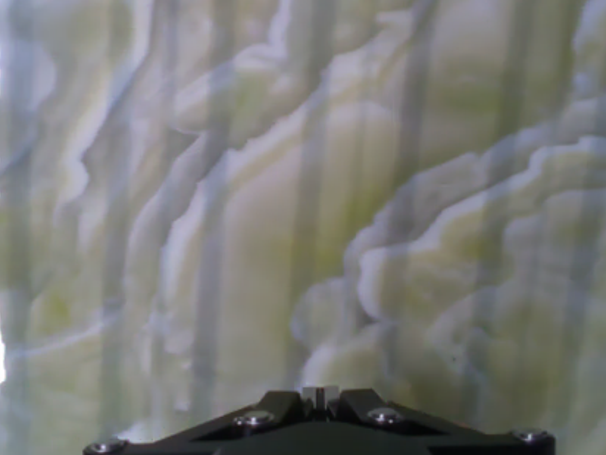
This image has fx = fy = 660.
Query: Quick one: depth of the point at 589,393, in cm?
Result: ~28.7 centimetres
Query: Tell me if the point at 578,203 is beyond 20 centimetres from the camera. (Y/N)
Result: Y
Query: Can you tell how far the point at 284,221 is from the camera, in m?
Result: ~0.277 metres
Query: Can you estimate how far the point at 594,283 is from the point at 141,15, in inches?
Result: ~8.5 inches
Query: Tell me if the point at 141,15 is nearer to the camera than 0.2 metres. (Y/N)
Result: N
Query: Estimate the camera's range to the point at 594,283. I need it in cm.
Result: ~27.7 centimetres
